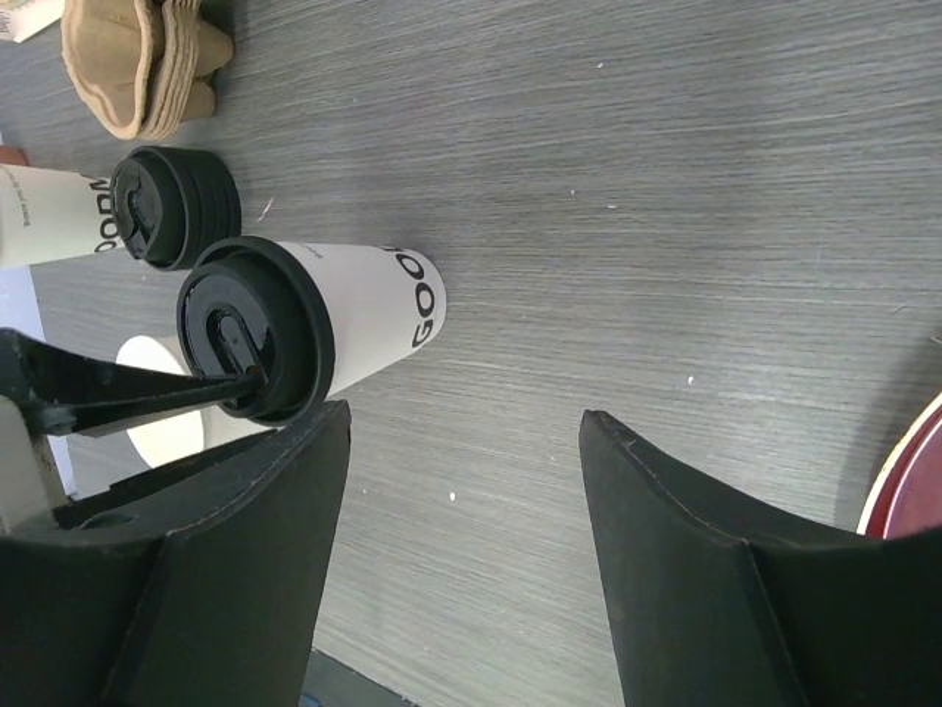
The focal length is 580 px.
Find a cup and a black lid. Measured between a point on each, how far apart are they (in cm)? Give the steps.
Cup: pixel (315, 317), depth: about 24.2 cm
Black lid: pixel (250, 308), depth: about 24.0 cm
Difference in the image plane: about 2.7 cm
Depth difference = 24.2 - 24.0 = 0.2 cm
Distance = sqrt(difference in the image plane^2 + depth difference^2) = sqrt(2.7^2 + 0.2^2) = 2.7 cm
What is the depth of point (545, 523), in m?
0.339
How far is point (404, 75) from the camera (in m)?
0.324
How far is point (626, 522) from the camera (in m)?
0.105
